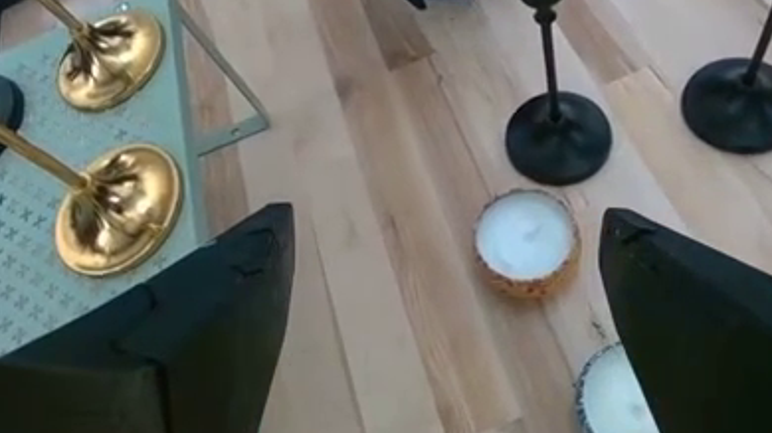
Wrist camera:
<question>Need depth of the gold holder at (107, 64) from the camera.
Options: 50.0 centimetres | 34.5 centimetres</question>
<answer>34.5 centimetres</answer>
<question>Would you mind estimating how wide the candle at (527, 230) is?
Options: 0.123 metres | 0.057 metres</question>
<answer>0.057 metres</answer>
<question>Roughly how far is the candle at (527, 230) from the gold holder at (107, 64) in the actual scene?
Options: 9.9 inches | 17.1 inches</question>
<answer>9.9 inches</answer>
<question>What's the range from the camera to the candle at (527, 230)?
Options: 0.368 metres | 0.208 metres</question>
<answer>0.368 metres</answer>
